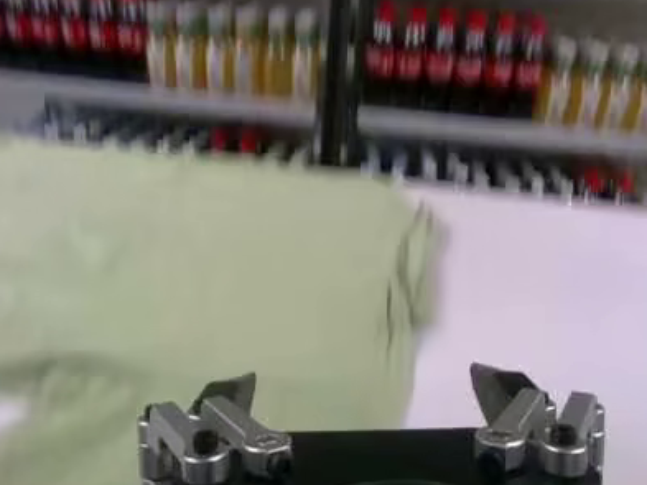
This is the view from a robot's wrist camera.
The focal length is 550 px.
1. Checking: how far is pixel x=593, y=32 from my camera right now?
Roughly 1.29 m from the viewpoint.
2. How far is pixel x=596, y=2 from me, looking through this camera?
About 1.26 m from the camera.
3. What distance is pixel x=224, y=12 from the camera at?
Approximately 1.33 m.
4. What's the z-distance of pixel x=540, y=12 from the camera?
1.28 m from the camera.
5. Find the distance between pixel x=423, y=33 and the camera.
1.24 m.
